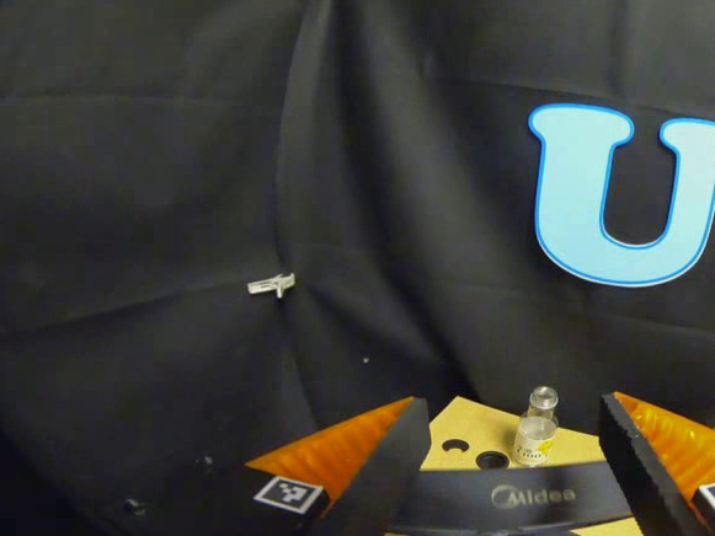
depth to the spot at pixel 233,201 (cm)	74
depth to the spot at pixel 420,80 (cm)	63
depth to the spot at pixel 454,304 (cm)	69
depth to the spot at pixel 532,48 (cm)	48
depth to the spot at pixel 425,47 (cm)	61
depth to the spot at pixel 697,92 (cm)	34
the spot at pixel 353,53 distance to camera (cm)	67
